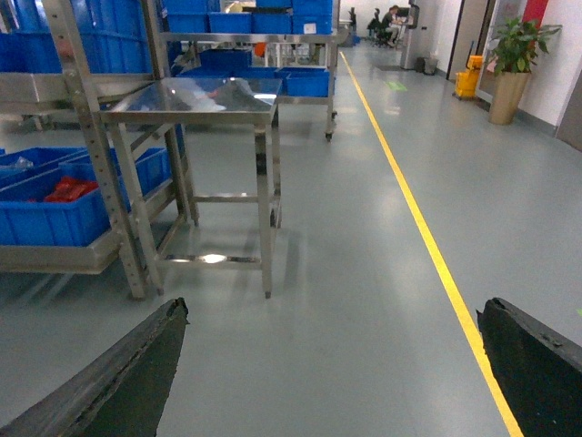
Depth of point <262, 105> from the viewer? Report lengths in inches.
47.5 inches
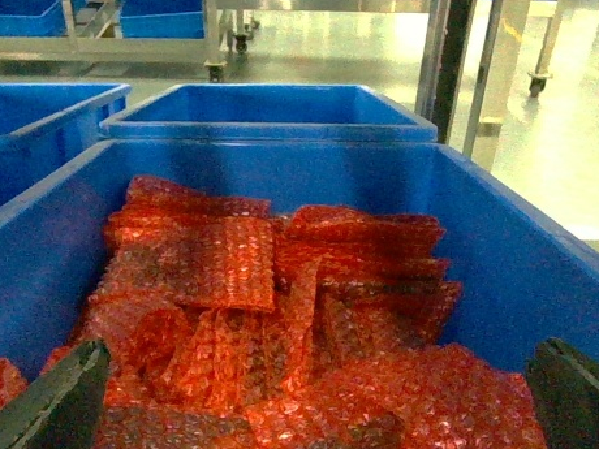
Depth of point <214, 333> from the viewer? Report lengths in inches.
13.3 inches
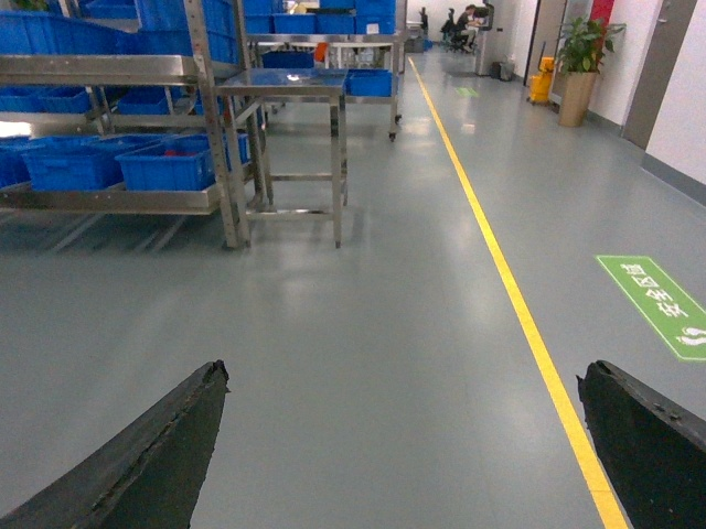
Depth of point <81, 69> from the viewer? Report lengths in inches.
66.2 inches
